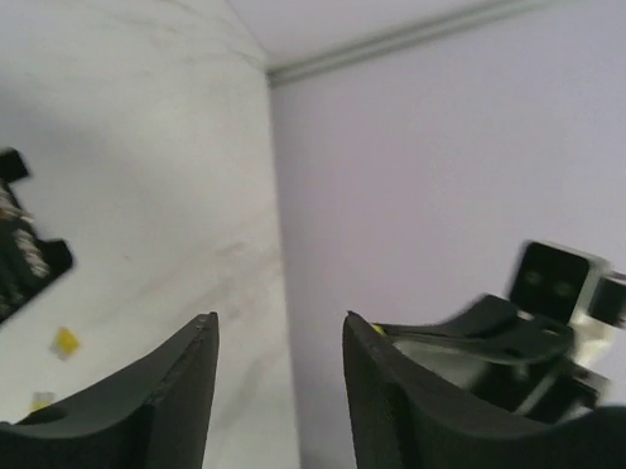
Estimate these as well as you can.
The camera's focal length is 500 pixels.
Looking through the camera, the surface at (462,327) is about 24 centimeters away.
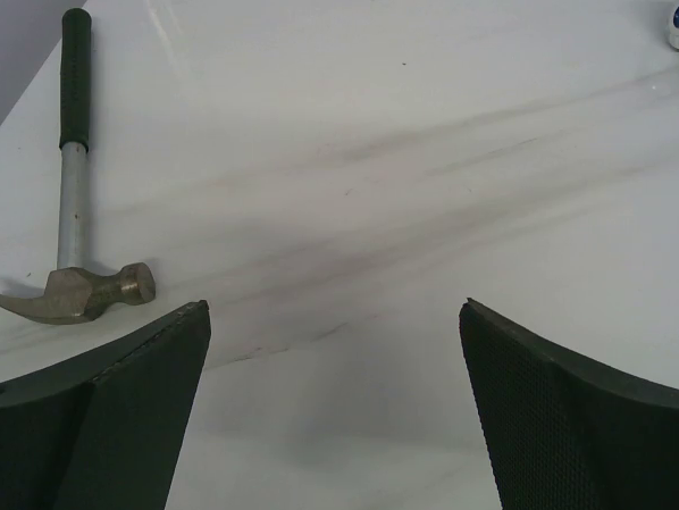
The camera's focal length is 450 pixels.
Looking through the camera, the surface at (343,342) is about 21 centimeters away.
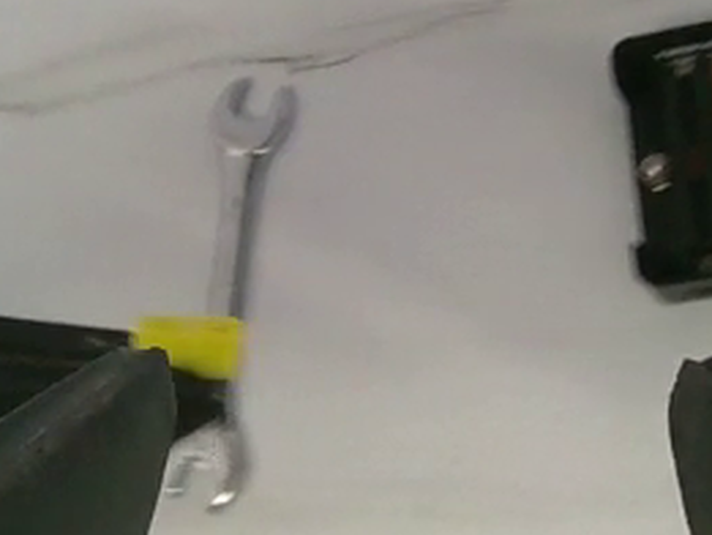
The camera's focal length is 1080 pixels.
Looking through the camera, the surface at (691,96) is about 34 centimeters away.
